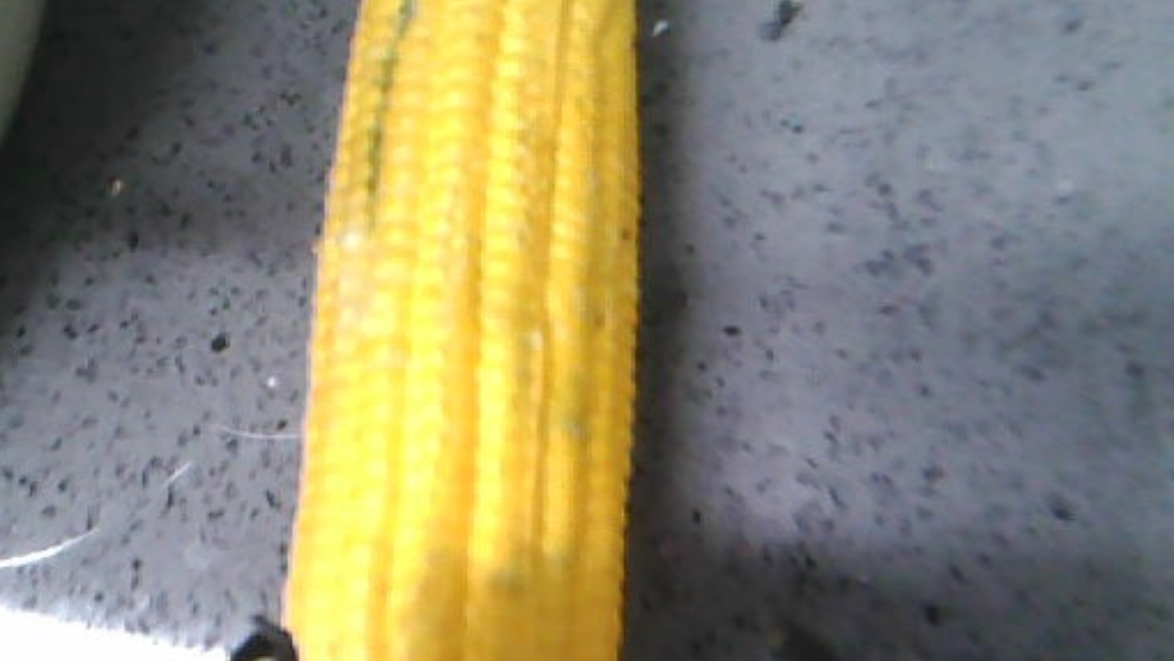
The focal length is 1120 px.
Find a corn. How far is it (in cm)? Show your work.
Location: (456, 563)
Endpoints: (313, 324), (633, 341)
Span in pixels = sqrt((633 - 313)^2 + (341 - 324)^2) = 320 px
Actual span: about 4.8 cm
Distance from the camera = focal length * actual span / span in pixels = 1120 * 4.8 / 320 = 16.8 cm
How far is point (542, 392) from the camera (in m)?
0.159
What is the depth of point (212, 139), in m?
0.216
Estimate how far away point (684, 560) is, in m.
0.193
